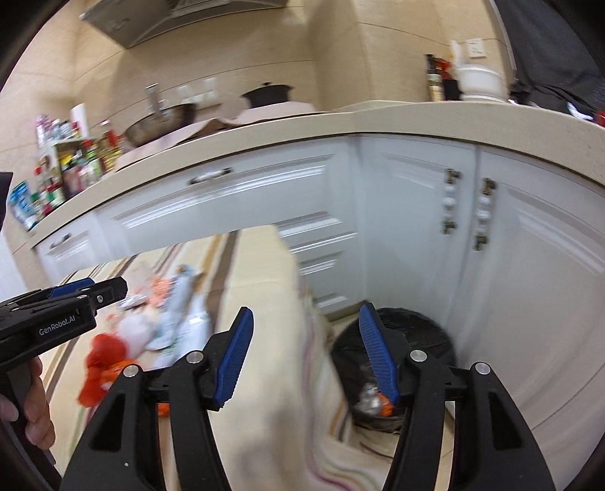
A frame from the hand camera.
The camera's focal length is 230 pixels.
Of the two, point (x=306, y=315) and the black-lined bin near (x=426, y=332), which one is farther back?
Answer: The black-lined bin near (x=426, y=332)
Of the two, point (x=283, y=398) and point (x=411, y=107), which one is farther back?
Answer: Point (x=411, y=107)
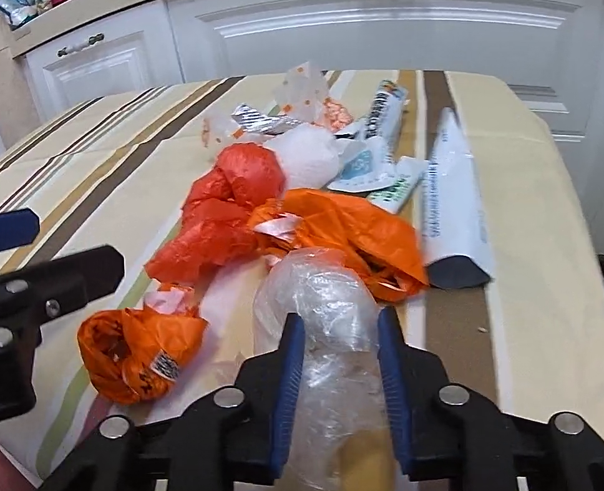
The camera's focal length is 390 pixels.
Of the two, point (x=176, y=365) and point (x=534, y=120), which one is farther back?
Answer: Point (x=534, y=120)
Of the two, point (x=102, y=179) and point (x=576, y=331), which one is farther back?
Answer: Point (x=102, y=179)
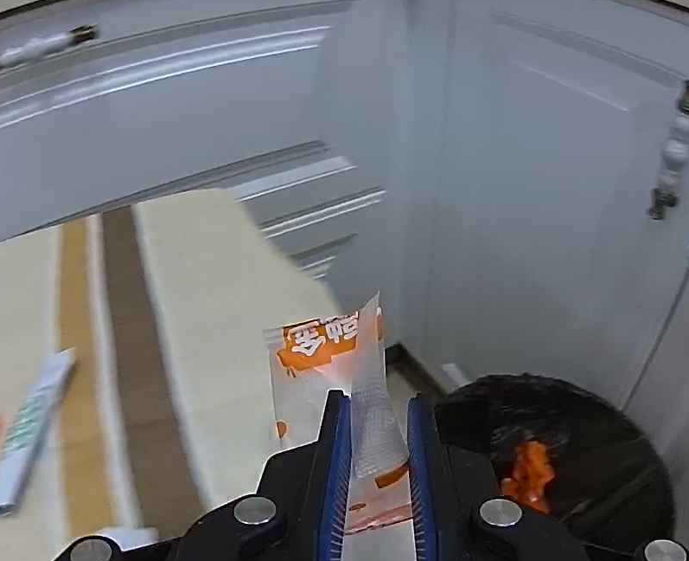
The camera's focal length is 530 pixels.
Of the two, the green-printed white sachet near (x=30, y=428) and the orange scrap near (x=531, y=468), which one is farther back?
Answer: The orange scrap
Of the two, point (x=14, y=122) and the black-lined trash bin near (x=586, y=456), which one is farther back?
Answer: The black-lined trash bin near (x=586, y=456)
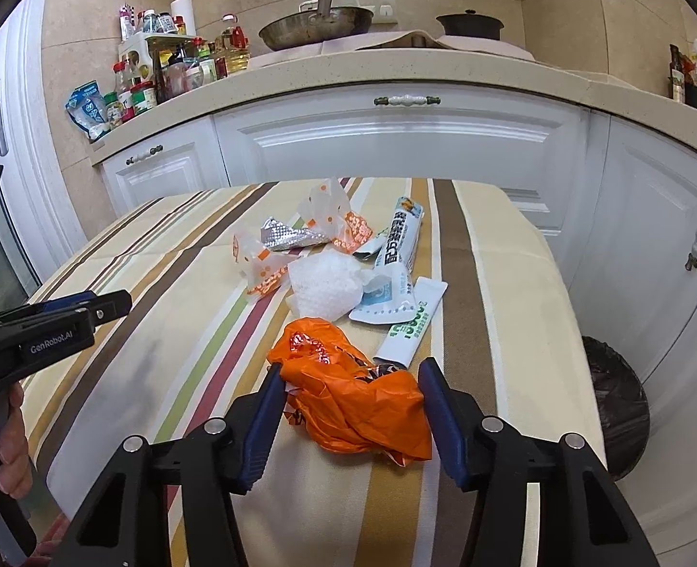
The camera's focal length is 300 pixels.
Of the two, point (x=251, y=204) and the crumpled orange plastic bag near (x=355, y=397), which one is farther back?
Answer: Point (x=251, y=204)
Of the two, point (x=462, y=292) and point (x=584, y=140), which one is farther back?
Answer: Point (x=584, y=140)
